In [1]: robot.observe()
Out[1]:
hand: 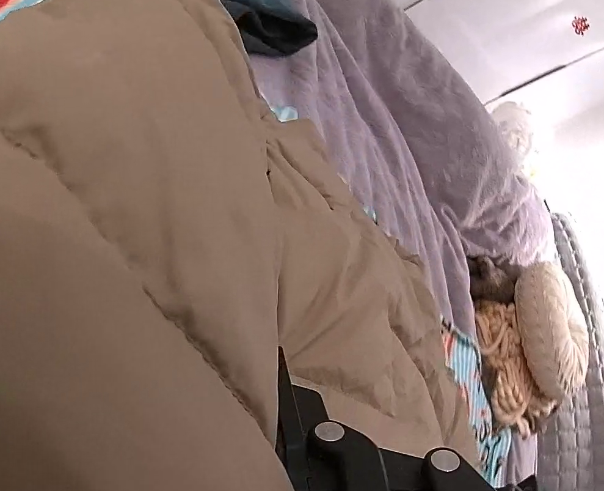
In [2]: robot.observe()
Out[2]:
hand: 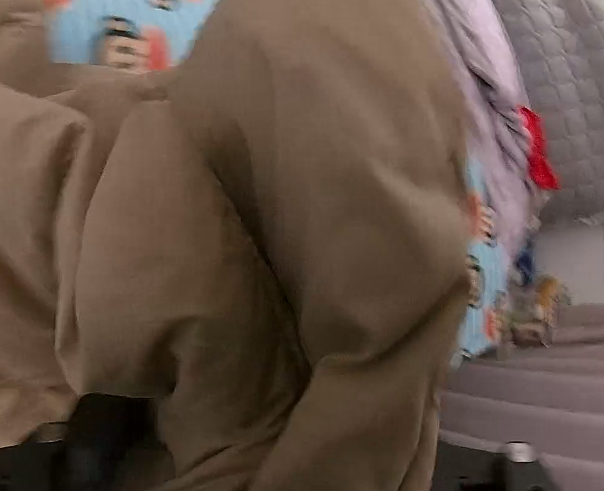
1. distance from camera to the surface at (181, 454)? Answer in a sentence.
Seen from the camera, the surface at (181, 454) lies at a depth of 3.1 inches.
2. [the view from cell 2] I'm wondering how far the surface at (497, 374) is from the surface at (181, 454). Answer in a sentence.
The Euclidean distance from the surface at (181, 454) to the surface at (497, 374) measures 48.3 inches.
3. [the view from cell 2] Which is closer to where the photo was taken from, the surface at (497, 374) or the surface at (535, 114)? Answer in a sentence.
Of the surface at (535, 114) and the surface at (497, 374), the one nearer the lens is the surface at (535, 114).
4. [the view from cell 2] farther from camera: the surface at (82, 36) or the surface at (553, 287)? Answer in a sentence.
Of the surface at (82, 36) and the surface at (553, 287), the one with the larger depth is the surface at (553, 287).
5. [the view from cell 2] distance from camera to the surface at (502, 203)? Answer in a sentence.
The camera is separated from the surface at (502, 203) by 28.5 inches.
